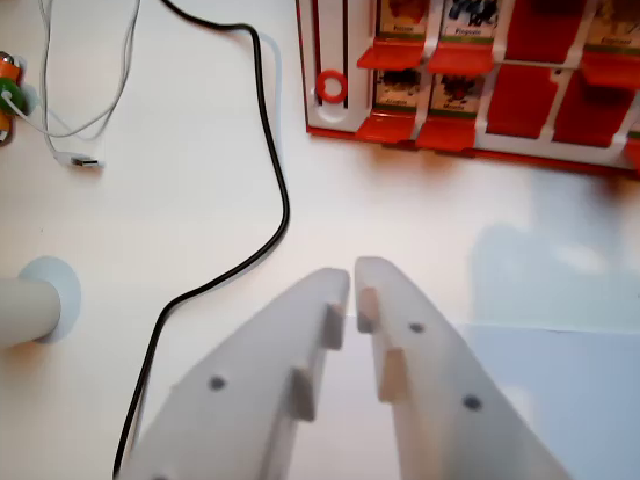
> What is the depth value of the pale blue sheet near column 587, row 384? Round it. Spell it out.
Twenty-one centimetres.
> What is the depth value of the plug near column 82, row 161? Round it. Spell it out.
Thirty-one centimetres.
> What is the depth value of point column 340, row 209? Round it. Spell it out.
Twenty-six centimetres.
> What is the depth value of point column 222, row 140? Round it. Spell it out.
Twenty-nine centimetres.
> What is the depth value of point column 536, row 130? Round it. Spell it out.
Twenty-one centimetres.
